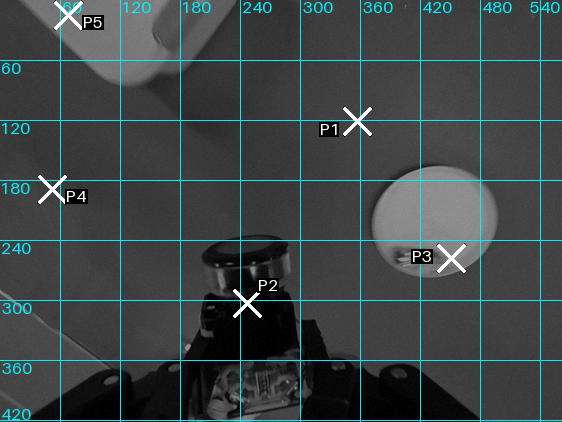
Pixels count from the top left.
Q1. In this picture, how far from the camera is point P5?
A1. around 41.6 centimetres

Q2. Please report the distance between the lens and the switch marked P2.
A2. around 12.6 centimetres

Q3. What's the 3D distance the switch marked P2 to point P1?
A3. around 46.4 centimetres

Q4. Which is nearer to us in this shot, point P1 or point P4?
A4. point P1

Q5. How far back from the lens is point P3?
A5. around 55.8 centimetres

